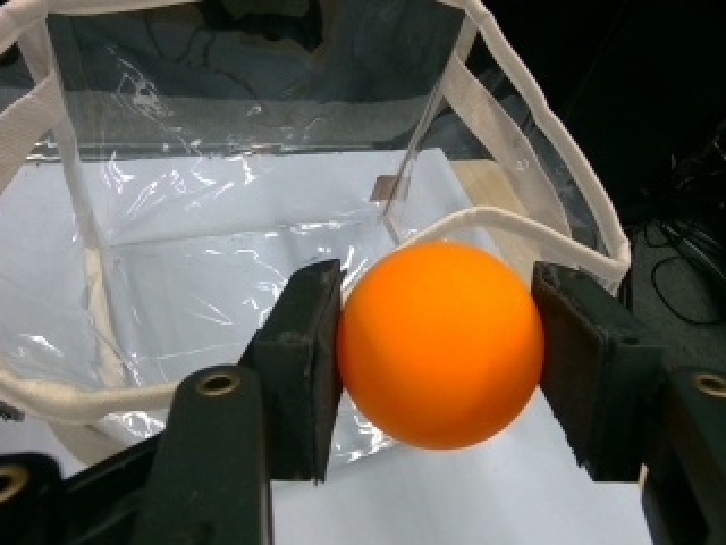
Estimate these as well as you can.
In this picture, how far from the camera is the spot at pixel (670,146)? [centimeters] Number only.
139.3
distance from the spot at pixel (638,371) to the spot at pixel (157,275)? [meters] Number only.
0.355
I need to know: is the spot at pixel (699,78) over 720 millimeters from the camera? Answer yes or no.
yes
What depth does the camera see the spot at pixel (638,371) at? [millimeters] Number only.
68
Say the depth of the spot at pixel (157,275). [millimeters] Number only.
368
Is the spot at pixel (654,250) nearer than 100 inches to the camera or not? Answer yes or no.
yes
